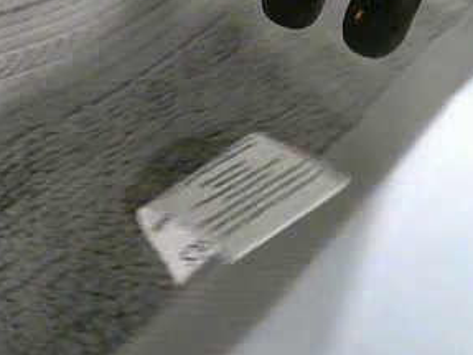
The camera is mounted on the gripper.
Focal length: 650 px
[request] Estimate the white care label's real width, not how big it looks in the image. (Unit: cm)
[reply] 2.7
